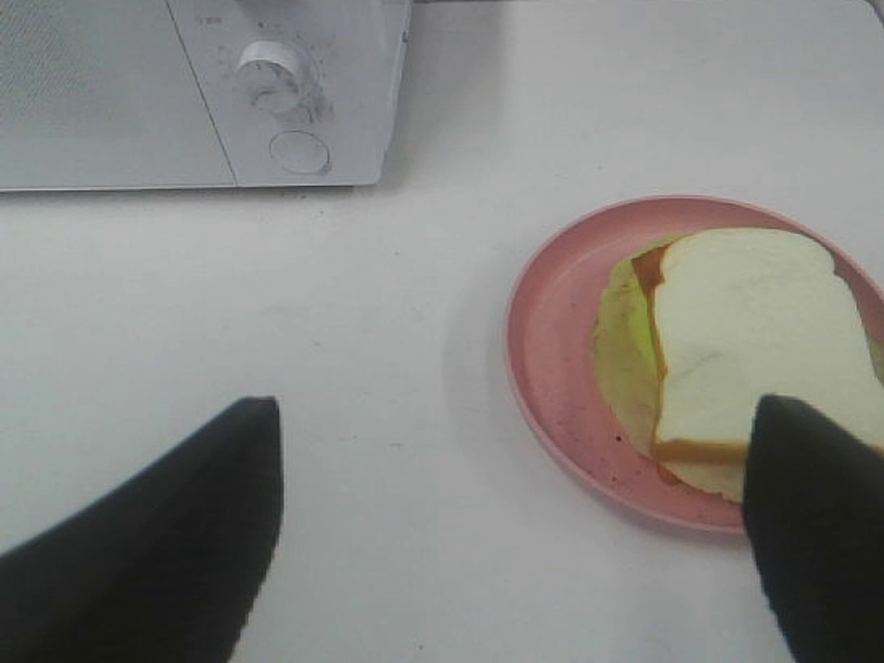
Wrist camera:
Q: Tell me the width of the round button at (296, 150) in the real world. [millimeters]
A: 35 millimeters
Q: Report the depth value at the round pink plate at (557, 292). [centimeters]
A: 47.0 centimeters
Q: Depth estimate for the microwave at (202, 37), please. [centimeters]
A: 44.2 centimeters
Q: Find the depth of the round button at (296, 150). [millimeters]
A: 503 millimeters
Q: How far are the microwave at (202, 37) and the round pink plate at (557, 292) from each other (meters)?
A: 0.242 meters
